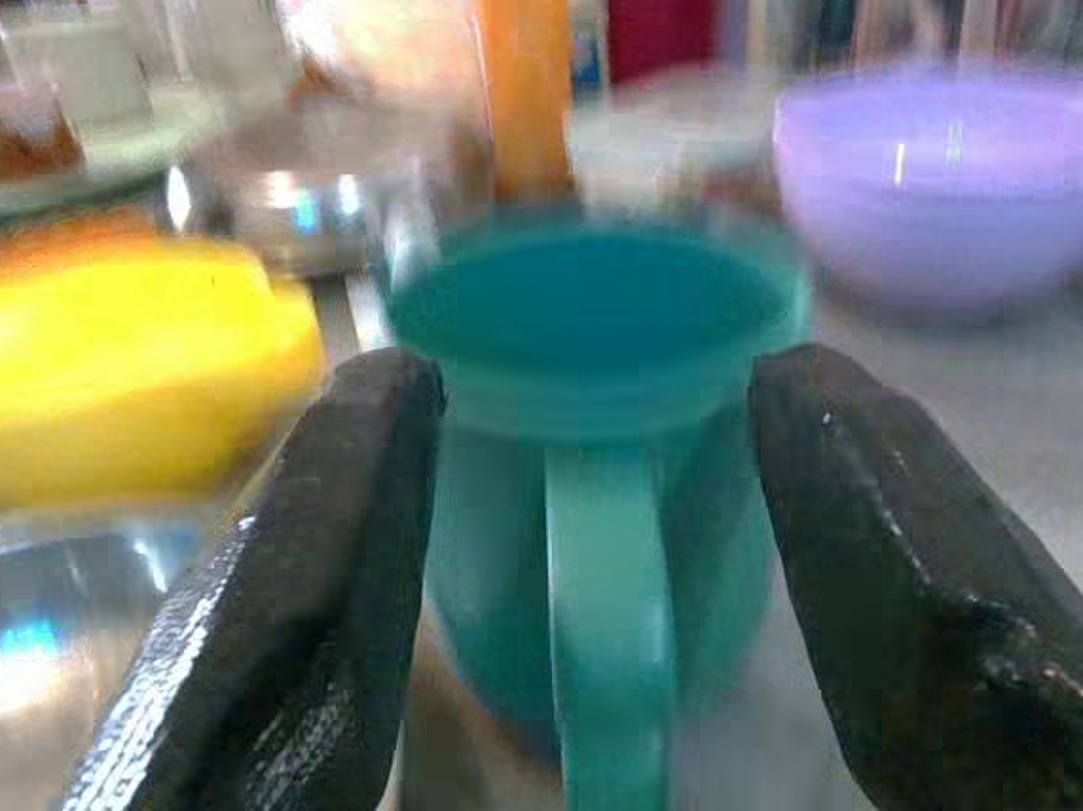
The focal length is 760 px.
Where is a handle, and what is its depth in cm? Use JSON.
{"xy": [609, 592], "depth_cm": 9.0}
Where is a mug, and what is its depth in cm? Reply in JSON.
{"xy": [602, 556], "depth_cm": 9.3}
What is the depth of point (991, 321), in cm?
27.4
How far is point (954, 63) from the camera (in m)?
0.350
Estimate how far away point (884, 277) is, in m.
0.272
